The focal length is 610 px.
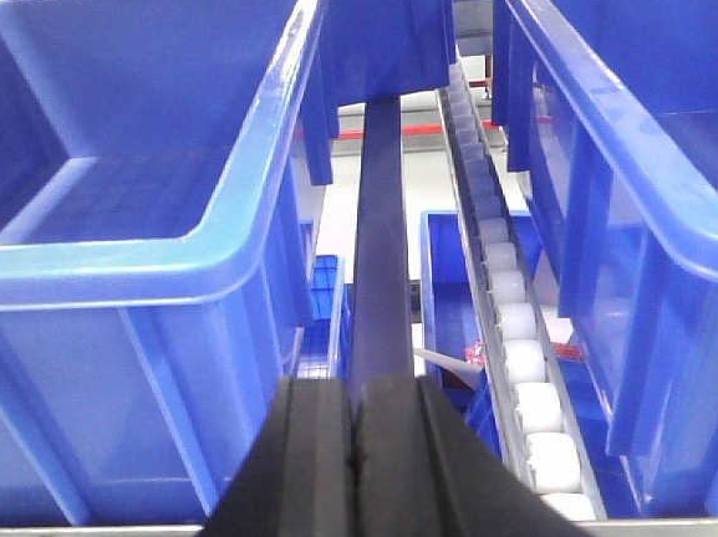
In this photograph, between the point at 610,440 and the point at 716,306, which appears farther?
the point at 610,440

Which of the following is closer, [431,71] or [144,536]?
[144,536]

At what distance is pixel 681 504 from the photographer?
27.6 centimetres

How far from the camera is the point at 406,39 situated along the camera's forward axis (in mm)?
635

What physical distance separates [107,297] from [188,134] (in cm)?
49.2

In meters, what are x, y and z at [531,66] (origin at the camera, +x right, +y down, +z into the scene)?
(0.124, -0.145, 0.443)

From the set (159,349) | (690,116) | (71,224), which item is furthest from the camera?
(690,116)

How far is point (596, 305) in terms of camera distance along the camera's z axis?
33.8 centimetres

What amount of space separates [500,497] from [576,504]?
268mm

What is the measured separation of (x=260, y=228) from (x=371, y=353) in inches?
6.72

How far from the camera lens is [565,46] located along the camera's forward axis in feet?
1.05

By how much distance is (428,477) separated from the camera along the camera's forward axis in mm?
86

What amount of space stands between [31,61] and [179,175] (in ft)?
0.60

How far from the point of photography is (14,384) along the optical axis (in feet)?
0.77

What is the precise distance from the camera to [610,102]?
0.852 ft

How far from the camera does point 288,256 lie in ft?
1.12

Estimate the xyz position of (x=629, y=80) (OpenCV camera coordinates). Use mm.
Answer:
(260, -182, 599)

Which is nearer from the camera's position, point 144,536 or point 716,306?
point 716,306

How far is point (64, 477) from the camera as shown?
0.27 m

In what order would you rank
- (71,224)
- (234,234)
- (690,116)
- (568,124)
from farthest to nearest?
(690,116), (71,224), (568,124), (234,234)

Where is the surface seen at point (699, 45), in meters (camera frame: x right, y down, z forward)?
(0.316, -0.208, 0.577)

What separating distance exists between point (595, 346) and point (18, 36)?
0.59 metres

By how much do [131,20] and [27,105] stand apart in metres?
0.15
